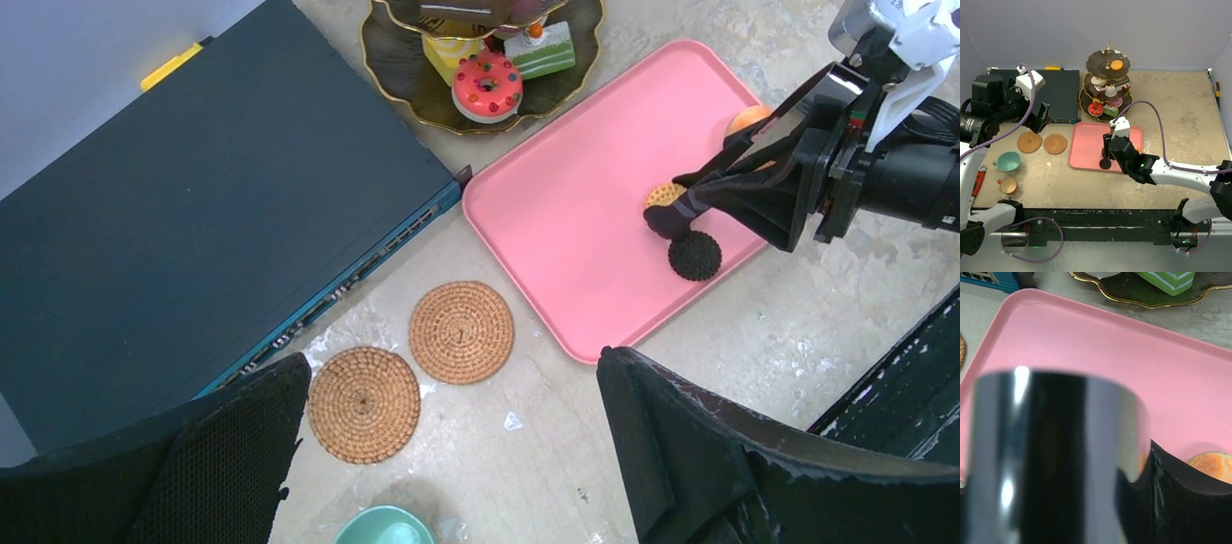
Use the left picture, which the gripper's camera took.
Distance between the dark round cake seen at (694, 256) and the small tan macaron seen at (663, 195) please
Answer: approx 65 mm
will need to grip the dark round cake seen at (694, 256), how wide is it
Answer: Around 50 mm across.
